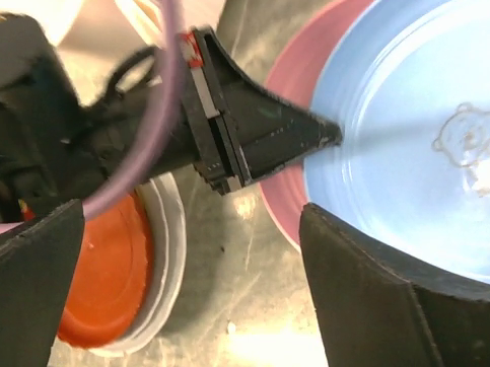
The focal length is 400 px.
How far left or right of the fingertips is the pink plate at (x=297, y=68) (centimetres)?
7.8 cm right, roughly.

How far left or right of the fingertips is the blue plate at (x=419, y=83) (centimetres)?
13.8 cm right, roughly.

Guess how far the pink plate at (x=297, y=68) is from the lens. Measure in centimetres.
I'd say 31.1 cm.

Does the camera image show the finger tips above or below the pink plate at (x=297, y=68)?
The finger tips appear below the pink plate at (x=297, y=68) in the camera image.

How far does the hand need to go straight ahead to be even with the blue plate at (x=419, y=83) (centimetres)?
11.3 cm along the approach axis.

